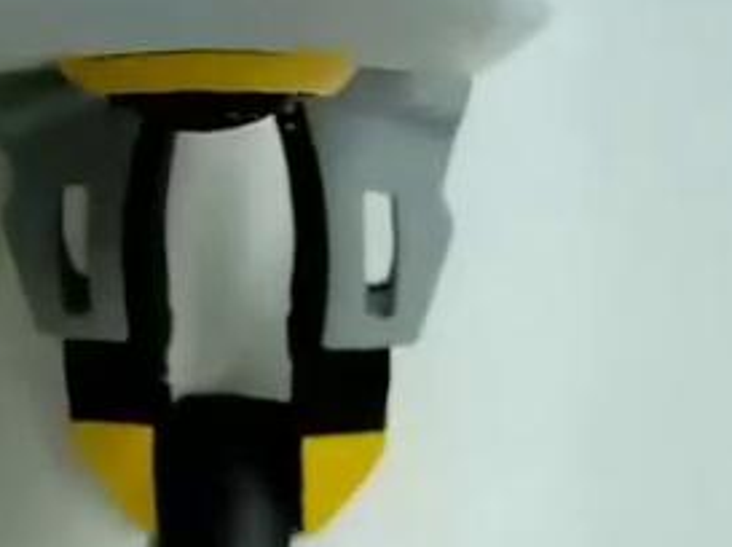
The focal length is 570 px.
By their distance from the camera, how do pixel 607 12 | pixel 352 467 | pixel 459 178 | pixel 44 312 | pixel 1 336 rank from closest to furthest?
pixel 44 312 → pixel 352 467 → pixel 1 336 → pixel 459 178 → pixel 607 12

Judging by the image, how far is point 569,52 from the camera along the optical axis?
0.895ft

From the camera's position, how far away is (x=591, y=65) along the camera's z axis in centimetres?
27.3

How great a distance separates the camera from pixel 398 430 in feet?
0.599

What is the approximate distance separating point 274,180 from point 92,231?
10.4 centimetres

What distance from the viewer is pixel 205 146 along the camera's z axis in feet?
0.675

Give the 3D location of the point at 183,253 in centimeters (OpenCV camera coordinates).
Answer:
(-6.2, -0.8, 18.8)

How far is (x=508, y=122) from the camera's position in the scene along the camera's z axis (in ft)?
0.794

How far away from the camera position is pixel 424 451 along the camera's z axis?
0.182 m

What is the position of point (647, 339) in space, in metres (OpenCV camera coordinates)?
(0.121, 0.022, 0.219)

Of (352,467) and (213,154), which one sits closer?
(352,467)

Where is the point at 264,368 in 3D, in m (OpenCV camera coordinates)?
(-0.033, 0.031, 0.180)

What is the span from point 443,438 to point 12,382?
0.147 meters

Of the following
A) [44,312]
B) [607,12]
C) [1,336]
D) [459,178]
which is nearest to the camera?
[44,312]

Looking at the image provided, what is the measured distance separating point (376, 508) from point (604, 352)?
0.110 metres

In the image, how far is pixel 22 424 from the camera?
0.154 m

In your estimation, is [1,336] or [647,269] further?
[647,269]

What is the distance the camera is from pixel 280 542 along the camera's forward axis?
15.0 cm

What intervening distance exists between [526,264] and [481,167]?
4.3 cm

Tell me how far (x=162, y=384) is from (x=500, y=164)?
16.4cm

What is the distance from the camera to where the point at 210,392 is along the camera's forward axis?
0.529ft

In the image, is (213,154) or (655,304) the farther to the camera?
(655,304)

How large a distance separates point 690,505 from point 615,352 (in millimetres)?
75
